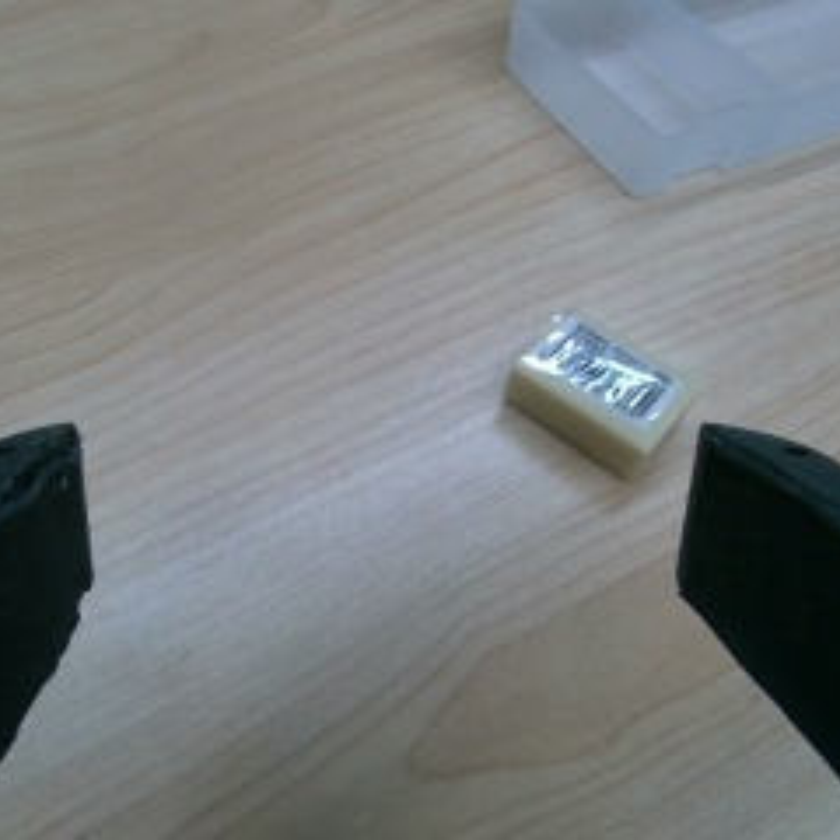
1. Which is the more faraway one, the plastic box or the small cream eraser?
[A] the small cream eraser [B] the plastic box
B
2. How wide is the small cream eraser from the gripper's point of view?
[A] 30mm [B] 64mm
A
